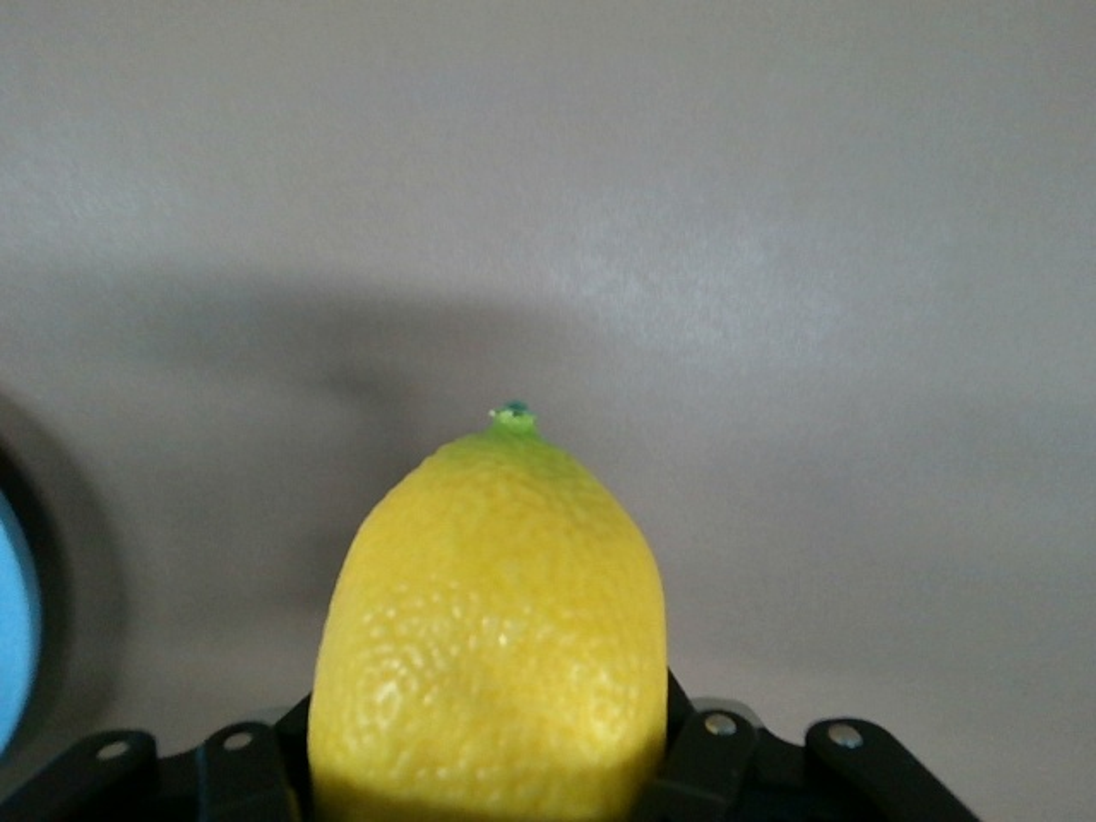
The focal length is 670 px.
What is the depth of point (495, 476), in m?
0.11
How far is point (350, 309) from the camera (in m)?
0.24
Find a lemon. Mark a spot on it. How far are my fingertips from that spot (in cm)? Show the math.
Where the fingertips would meet: at (508, 655), depth ≈ 16.4 cm
Lemon: at (492, 660), depth ≈ 9.1 cm
Ahead = object depth - fingertip depth = 9.1 - 16.4 = -7.3 cm
Right of the fingertips ≈ 0.3 cm
Down from the fingertips ≈ -2.6 cm
Distance = √(ahead² + right² + down²) = √((-7.3)² + 0.3² + (-2.6)²) = 7.8 cm
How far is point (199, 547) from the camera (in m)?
0.25
